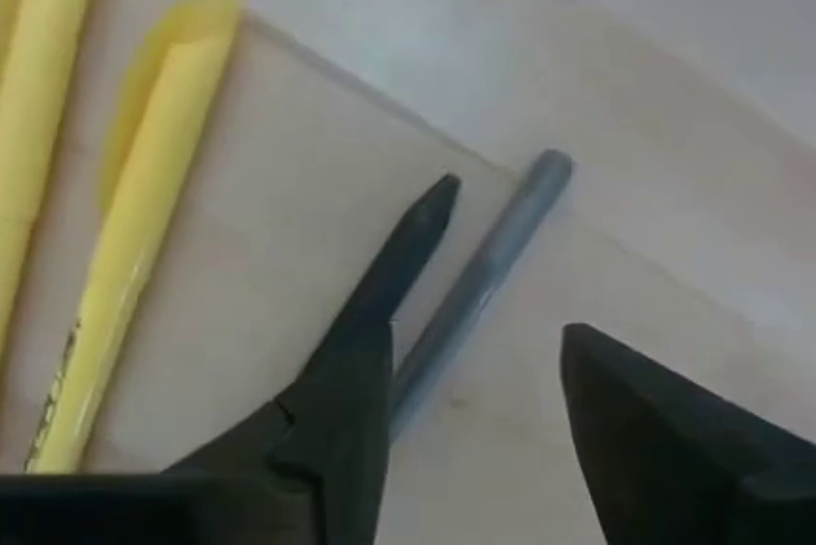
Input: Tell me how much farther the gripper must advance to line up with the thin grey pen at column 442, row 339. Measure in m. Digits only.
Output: 0.022
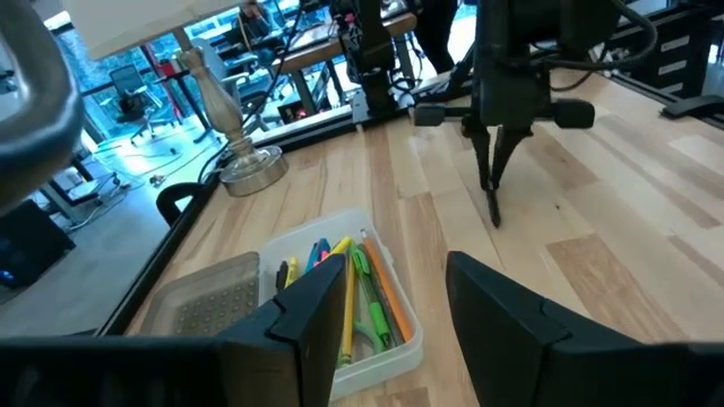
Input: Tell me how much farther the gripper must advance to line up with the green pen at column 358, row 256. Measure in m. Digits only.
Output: 0.250
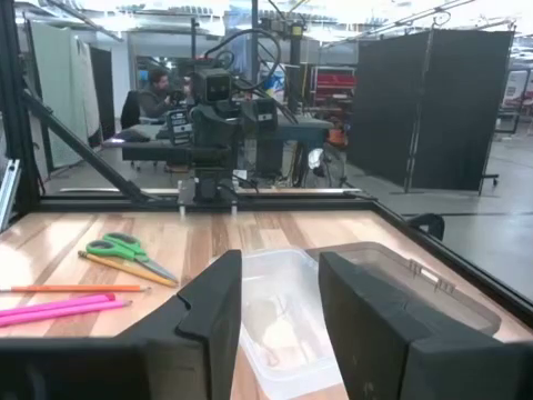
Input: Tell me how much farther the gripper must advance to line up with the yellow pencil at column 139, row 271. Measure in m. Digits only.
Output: 0.341
